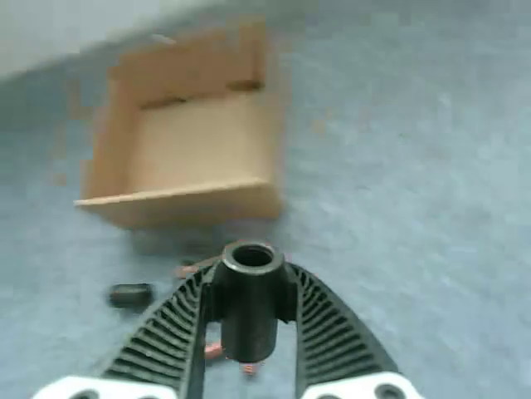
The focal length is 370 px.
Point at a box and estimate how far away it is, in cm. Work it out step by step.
Position in the image: (187, 137)
Edges: (94, 132), (281, 120)
Size in pixels = sqrt((281 - 94)**2 + (132 - 120)**2) = 187 px
Actual size ~ 15.8 cm
Distance from the camera = focal length * actual size / size in pixels = 370 * 15.8 / 187 = 31.3 cm
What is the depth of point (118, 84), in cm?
34.8
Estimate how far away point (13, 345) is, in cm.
31.0
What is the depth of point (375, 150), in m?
0.282
